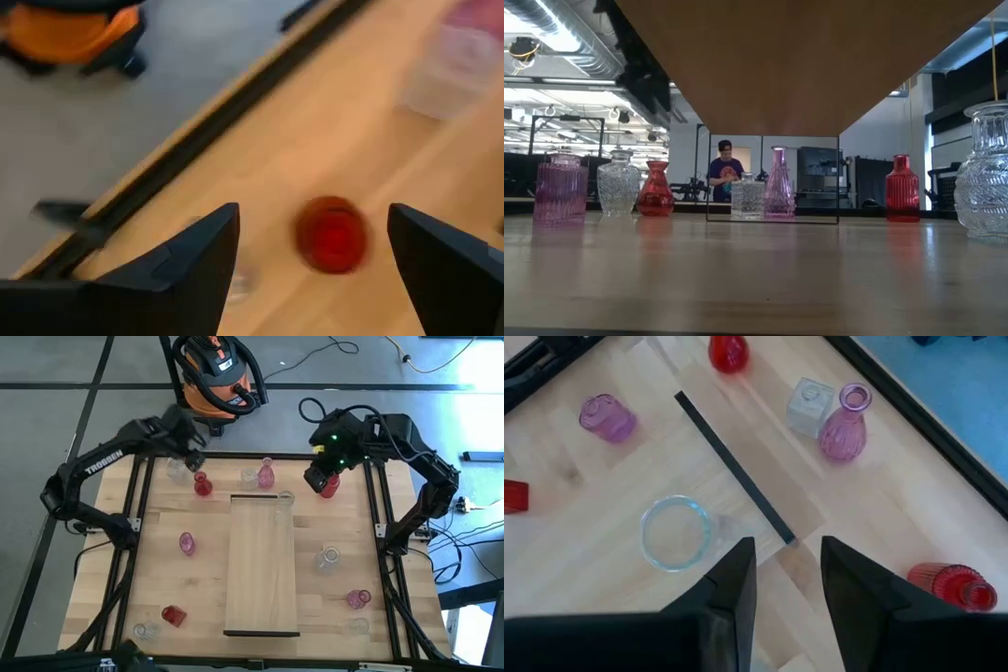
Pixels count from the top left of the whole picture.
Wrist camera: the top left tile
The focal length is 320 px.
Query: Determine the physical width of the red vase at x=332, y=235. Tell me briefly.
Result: Close to 0.069 meters.
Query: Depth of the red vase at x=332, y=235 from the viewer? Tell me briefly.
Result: That's 0.283 meters.
